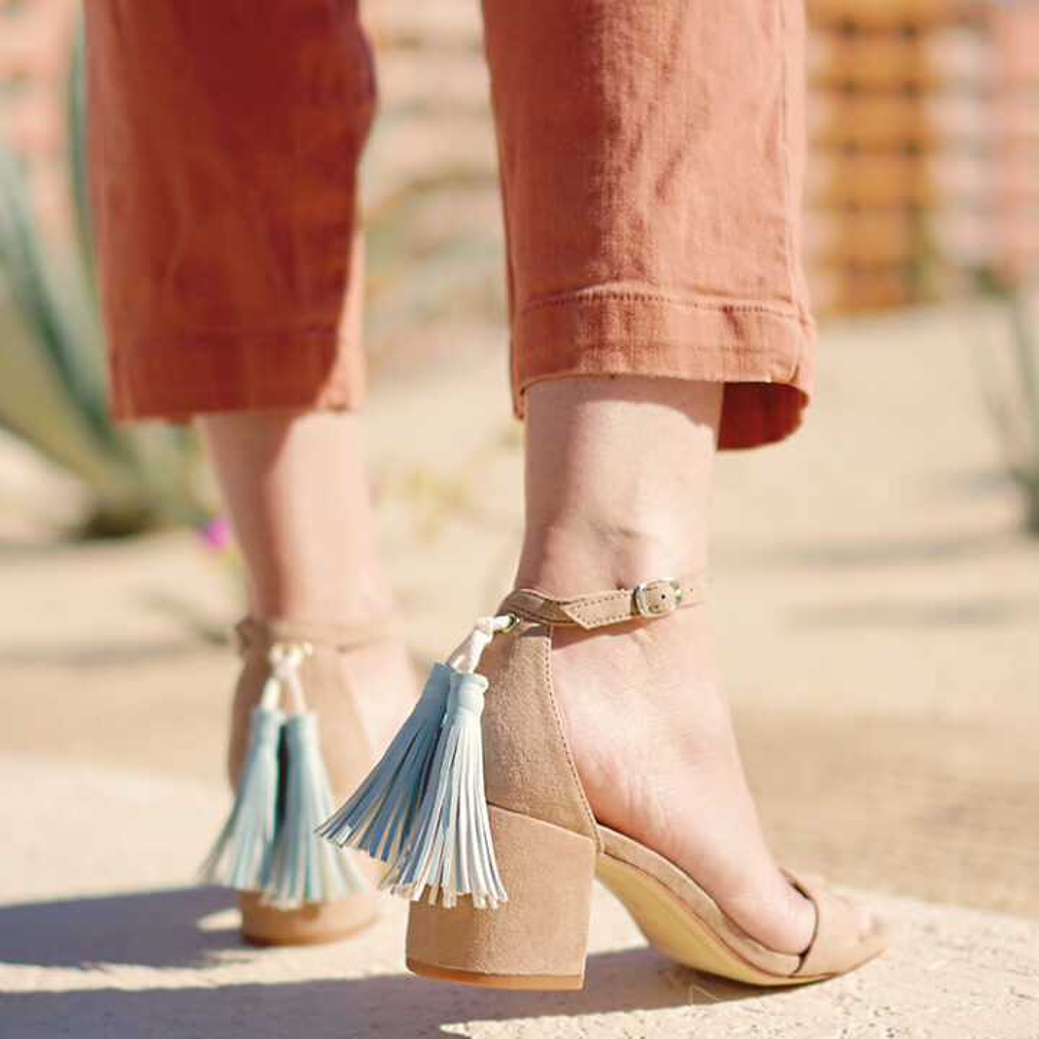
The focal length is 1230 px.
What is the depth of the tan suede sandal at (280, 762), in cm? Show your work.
Endpoints: (298, 626), (290, 944)
Real span ≈ 24.3 cm
Span in the image = √((298 − 290)² + (944 − 626)²) = 318 px
Distance = focal length × real span / span in the image = 1230 × 24.3 / 318 = 94.0 cm
